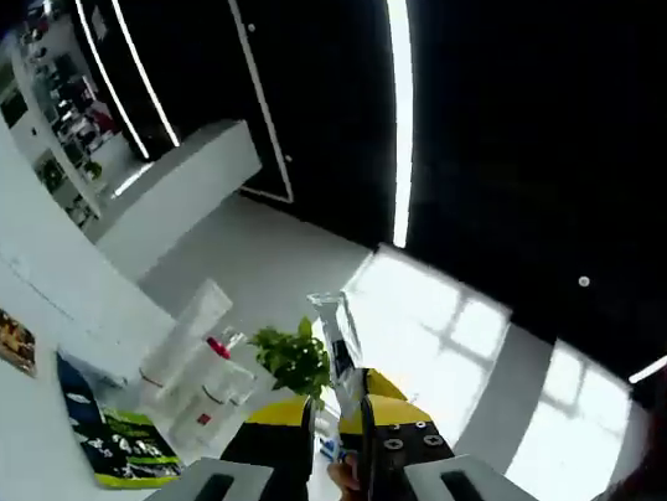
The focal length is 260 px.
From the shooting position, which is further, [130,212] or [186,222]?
[186,222]

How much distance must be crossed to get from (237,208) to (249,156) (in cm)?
91.2

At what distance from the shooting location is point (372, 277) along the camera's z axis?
277.9 centimetres

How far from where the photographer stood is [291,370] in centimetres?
80.3

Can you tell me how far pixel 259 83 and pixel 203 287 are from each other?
8.402ft

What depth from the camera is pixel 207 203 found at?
9.031ft

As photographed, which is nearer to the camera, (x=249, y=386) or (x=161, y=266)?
(x=249, y=386)

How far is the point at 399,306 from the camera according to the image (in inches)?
99.56

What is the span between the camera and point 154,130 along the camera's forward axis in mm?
3458

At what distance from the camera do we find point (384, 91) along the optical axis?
1772 mm

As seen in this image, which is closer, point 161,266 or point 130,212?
point 130,212

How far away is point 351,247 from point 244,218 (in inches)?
59.85

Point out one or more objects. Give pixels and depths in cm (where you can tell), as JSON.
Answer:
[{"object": "clear bottle", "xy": [335, 330]}, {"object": "small green plant", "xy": [295, 360], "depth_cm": 82.8}]

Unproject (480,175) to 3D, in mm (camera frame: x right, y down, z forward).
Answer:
(1169, -628, 1816)

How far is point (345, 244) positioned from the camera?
3045 millimetres

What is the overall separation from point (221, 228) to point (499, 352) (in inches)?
143.67

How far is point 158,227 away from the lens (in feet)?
7.627

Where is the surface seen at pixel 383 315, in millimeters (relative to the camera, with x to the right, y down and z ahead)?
(495, 633, 2491)
